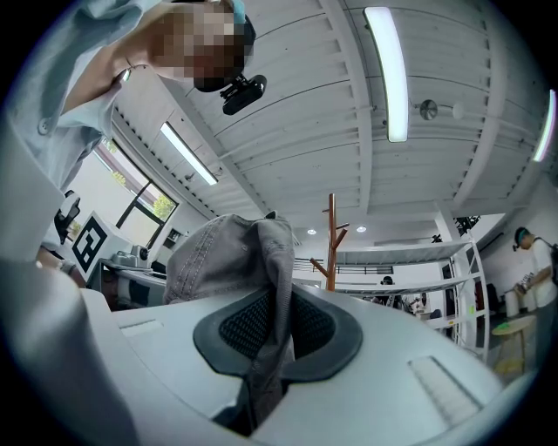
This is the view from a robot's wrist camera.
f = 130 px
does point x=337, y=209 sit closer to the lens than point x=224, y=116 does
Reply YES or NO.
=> NO
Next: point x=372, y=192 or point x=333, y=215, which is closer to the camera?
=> Point x=333, y=215
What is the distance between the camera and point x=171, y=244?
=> ~2.49m
